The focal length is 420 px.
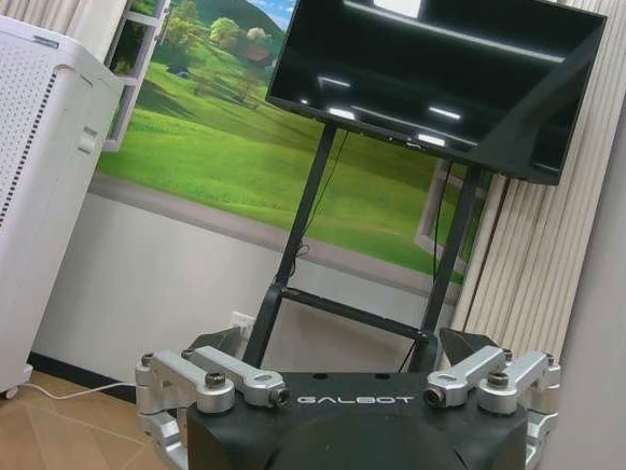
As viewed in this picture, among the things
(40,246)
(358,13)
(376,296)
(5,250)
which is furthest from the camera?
(376,296)

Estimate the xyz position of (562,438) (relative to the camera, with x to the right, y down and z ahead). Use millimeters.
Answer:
(764, 621, 1252)

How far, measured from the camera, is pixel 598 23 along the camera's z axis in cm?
127.4

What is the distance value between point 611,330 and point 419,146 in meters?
0.781

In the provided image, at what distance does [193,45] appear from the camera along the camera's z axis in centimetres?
159.4

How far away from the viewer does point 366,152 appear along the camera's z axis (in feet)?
5.070

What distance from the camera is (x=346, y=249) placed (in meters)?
1.524

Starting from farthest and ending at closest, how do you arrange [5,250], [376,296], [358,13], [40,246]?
[376,296], [358,13], [40,246], [5,250]

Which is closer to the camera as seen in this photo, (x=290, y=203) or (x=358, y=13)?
(x=358, y=13)

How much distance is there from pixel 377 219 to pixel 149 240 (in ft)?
2.764

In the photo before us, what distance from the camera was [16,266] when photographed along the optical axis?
111.3 centimetres

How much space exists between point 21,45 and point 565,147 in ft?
5.007

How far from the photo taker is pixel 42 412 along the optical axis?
1278 mm

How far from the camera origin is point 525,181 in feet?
4.558

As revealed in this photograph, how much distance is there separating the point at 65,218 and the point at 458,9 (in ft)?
4.472

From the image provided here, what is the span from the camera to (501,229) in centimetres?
137.9

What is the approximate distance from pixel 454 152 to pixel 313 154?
51.2 centimetres

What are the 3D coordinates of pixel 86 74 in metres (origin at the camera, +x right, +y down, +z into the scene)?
(-0.610, -0.432, 1.141)

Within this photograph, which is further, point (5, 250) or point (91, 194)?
point (91, 194)

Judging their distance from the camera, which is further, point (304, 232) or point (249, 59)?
point (249, 59)

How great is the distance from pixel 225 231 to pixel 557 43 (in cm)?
125.2

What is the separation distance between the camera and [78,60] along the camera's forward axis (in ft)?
3.584

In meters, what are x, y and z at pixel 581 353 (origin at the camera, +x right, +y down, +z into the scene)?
(0.845, 0.372, 1.293)
